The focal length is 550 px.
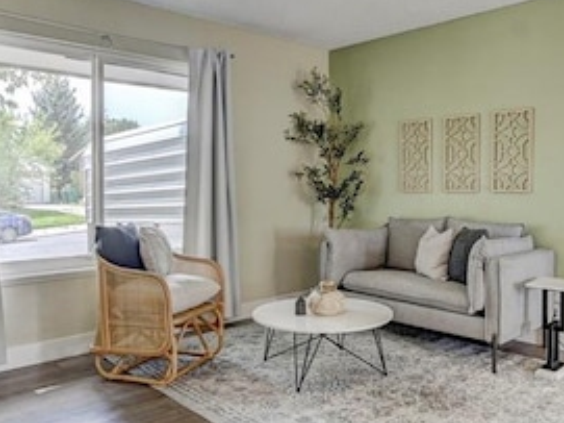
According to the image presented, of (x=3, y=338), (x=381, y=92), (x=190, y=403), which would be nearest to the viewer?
(x=190, y=403)

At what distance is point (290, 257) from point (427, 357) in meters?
1.94

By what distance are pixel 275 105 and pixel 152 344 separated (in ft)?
8.39

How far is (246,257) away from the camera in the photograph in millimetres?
4850

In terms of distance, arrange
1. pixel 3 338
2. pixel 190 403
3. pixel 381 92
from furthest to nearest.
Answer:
pixel 381 92
pixel 3 338
pixel 190 403

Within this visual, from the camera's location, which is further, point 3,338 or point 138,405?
point 3,338

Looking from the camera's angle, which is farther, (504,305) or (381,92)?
(381,92)

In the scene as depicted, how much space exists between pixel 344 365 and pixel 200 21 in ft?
9.59

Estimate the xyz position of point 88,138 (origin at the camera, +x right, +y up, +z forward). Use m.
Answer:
(-1.35, 0.51, 3.98)

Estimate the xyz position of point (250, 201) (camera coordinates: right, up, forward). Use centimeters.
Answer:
(-26, 9, 486)

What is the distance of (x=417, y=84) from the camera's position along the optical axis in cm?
470

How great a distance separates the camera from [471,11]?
4.17 meters

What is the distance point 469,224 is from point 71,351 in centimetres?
302

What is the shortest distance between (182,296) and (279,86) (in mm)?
2444

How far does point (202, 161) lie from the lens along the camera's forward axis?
14.3 ft

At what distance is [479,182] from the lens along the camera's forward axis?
4.26 m

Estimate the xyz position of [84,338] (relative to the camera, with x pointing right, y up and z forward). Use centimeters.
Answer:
(-136, -89, 392)

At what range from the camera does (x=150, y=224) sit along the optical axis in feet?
14.1

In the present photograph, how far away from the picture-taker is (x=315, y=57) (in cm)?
538

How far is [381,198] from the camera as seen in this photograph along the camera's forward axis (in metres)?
5.05

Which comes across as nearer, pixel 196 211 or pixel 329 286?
pixel 329 286

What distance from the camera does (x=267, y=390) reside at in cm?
306

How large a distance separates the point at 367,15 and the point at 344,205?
178 centimetres
